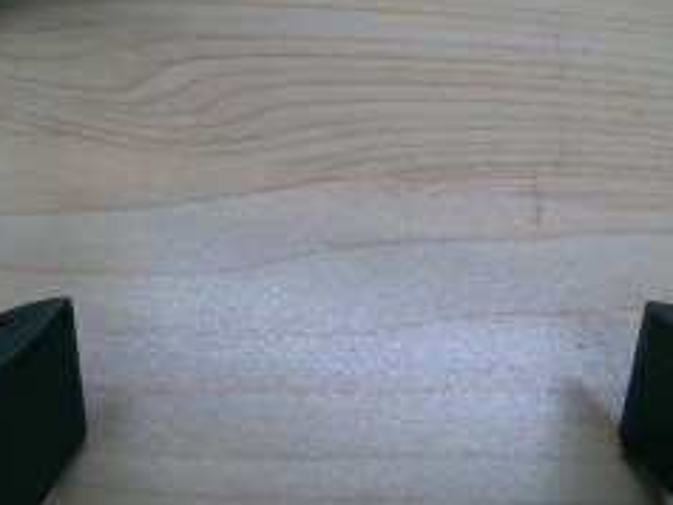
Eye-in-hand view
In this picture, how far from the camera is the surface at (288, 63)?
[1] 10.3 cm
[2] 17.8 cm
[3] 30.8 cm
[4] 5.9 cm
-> [2]
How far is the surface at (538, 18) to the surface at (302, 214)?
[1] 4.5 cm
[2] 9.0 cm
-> [2]
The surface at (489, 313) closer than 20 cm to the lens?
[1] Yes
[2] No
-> [1]
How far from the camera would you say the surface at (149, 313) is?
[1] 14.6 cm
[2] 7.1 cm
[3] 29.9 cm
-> [1]
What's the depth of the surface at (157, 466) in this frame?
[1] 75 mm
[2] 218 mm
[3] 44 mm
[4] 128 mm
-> [4]
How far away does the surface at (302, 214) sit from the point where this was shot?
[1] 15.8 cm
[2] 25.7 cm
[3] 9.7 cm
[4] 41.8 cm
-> [1]
